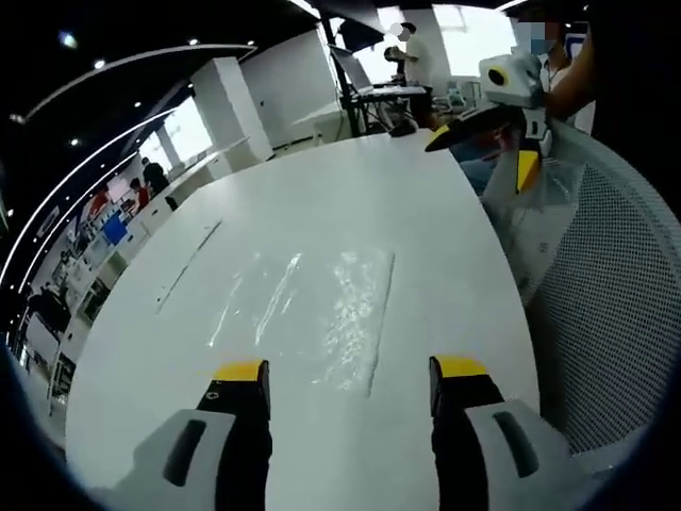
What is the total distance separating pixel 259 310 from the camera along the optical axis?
0.869ft

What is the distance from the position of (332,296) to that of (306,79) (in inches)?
182.83

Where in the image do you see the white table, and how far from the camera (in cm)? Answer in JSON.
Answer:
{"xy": [351, 202], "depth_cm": 39.1}

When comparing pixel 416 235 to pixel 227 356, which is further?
pixel 416 235

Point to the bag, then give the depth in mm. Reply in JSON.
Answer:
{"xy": [301, 315], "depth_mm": 244}

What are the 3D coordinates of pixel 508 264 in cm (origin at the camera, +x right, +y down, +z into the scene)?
(18.5, 1.0, 21.0)

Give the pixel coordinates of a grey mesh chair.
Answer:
[605,309]

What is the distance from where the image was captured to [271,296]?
0.28 metres

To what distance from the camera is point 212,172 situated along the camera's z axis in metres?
2.39

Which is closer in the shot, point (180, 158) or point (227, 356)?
point (227, 356)

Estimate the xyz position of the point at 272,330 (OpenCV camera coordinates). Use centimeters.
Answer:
(-8.4, 8.5, 23.7)

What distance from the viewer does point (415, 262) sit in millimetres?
255

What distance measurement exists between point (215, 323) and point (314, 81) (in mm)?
4595

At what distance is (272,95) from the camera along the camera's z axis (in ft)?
11.75

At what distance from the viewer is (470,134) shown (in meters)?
0.25

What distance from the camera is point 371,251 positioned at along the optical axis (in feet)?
0.95

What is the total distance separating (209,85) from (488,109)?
4.64 metres

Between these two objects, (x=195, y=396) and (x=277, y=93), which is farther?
(x=277, y=93)

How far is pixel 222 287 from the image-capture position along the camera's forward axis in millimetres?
317

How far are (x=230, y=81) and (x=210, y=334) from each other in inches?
177.98
